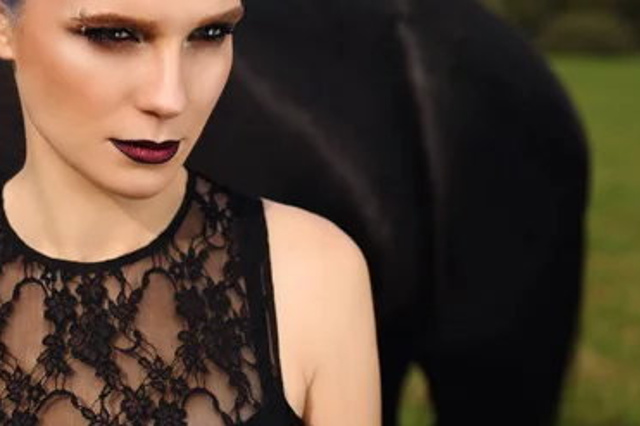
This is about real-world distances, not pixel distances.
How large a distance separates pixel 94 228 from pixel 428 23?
1.37 meters

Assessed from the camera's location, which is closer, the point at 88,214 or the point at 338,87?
the point at 88,214

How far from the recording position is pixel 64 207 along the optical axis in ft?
5.28

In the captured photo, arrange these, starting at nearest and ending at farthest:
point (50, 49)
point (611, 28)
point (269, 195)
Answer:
point (50, 49)
point (269, 195)
point (611, 28)

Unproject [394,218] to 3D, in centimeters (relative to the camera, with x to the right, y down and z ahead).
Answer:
(16, 1, 262)

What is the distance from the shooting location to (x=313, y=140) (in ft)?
8.39

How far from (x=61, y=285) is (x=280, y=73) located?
3.55ft

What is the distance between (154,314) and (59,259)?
0.49 feet

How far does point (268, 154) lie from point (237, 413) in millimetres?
968

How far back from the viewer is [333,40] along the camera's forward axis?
2674 millimetres

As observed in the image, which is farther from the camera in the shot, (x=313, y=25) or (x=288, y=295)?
(x=313, y=25)

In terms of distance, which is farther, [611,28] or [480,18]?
[611,28]

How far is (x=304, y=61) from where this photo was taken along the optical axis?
2.62 metres

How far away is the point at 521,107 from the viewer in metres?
2.83

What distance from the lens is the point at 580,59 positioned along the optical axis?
124 feet

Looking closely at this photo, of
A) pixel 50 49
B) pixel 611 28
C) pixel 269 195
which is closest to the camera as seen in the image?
pixel 50 49

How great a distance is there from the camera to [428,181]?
2.67 metres

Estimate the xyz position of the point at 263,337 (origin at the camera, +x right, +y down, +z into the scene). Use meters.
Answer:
(-0.08, 0.17, 1.63)

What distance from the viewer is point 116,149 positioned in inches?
58.3

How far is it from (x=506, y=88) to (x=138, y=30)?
1547 millimetres

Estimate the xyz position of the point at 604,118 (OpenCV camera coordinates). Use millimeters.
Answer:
(4686, -1562, 19474)

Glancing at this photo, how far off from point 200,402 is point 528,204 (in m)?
1.41

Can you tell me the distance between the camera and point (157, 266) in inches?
64.2
